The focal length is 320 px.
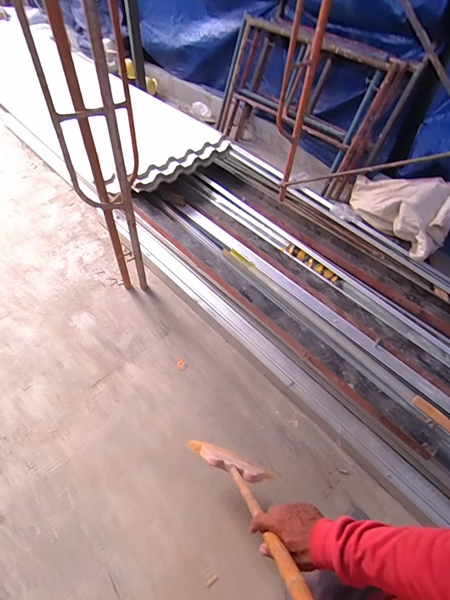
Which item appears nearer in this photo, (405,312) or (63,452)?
(63,452)

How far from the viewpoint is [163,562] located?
1.078 m

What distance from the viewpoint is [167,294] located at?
174.6 cm

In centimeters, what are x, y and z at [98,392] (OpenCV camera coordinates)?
(-55.6, 40.5, 139.9)

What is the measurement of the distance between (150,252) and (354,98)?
1.753 m

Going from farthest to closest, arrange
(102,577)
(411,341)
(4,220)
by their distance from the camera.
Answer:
(4,220) > (411,341) > (102,577)

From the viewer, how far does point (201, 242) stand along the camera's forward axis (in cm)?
184.3

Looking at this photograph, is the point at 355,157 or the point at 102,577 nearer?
the point at 102,577

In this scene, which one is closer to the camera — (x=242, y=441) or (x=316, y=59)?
(x=242, y=441)

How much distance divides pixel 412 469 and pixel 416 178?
157.6cm

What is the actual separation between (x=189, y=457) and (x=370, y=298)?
1123mm

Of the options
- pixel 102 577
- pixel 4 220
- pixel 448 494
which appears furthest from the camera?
pixel 4 220

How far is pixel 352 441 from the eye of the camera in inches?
49.98

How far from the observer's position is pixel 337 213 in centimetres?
214.6

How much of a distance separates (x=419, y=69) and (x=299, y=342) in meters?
1.813

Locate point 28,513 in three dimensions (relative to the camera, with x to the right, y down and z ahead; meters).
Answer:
(-0.695, 0.756, 1.126)

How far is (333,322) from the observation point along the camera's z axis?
155.1 centimetres

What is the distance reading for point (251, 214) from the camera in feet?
6.529

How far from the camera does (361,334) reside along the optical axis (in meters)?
1.485

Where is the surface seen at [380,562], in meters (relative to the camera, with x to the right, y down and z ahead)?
(0.205, 0.345, 0.418)

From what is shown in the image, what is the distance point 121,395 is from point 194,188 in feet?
4.505

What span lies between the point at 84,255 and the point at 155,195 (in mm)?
568

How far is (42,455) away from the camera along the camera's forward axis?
124.6 centimetres
